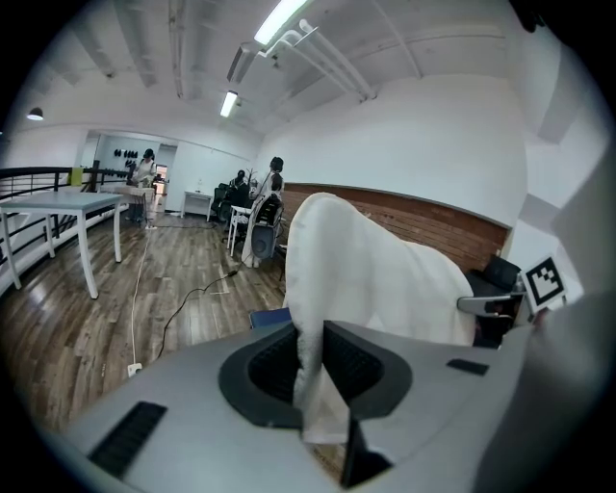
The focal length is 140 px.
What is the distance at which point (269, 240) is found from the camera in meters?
1.94

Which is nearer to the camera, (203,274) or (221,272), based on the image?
(203,274)

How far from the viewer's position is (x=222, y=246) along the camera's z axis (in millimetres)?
2370

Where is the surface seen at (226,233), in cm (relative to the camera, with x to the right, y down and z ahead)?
(-193.8, -32.4, 310.5)

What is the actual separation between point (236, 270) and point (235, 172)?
137.16 inches

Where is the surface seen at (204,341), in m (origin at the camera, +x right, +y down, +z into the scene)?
(-0.732, 0.652, 0.775)

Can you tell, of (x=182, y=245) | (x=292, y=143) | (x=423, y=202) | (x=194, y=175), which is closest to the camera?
(x=423, y=202)

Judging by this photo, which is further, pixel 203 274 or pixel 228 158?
pixel 228 158

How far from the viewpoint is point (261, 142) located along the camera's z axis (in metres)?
3.92

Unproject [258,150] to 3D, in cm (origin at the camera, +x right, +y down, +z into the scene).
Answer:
(-163.8, -306.6, 397.5)

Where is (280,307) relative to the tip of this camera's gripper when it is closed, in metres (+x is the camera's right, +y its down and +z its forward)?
(-0.312, 0.565, 1.305)

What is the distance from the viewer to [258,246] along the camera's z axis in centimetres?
191.1

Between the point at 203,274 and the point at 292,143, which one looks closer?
the point at 203,274

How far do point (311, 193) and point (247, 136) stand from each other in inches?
135.14

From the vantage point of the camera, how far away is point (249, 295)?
1.45m

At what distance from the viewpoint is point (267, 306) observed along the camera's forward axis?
1360 millimetres

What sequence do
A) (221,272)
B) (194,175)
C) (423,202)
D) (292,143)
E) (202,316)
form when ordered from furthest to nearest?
(194,175)
(292,143)
(221,272)
(423,202)
(202,316)

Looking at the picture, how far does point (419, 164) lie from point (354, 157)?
0.78 m

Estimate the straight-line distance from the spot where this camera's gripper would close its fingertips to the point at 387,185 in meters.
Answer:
1.57

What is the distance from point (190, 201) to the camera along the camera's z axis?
3406mm

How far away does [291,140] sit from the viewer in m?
2.67

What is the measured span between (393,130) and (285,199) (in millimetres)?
2229

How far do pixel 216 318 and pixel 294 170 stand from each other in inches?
100.85

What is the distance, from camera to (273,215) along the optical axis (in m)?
1.87

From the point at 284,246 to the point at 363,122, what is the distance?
6.510 feet

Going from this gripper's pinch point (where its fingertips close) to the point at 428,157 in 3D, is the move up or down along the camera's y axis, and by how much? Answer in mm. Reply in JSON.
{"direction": "up", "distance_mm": 871}

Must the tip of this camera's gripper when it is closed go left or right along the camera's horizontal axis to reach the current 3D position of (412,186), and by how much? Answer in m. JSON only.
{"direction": "right", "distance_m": 0.929}
